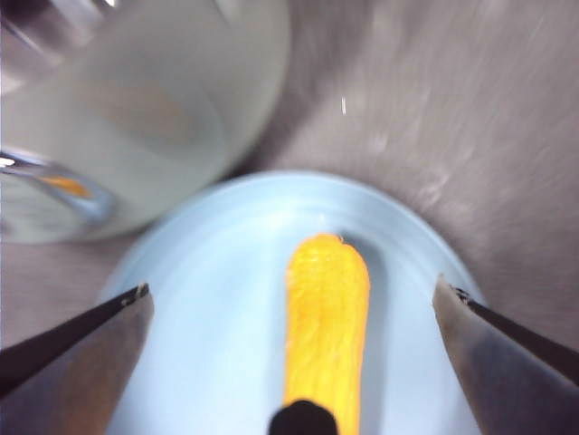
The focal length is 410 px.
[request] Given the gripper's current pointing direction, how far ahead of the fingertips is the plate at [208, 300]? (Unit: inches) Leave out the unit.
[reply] 3.4
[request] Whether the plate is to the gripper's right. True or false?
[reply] False.
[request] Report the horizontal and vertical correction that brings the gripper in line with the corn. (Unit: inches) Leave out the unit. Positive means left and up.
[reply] -0.5, -1.5
